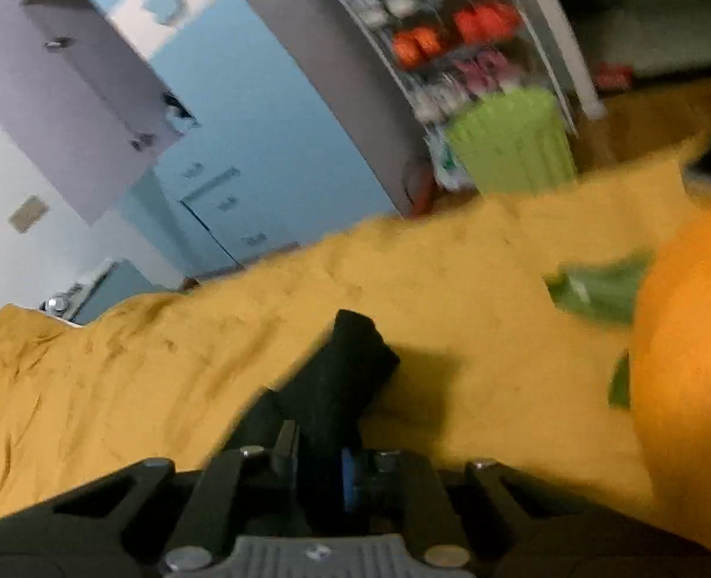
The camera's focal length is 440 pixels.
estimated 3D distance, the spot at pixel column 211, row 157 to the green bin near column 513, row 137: 0.909 m
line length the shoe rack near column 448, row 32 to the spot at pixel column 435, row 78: 0.167 m
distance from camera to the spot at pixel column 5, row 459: 0.464 m
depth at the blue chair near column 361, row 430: not in the image
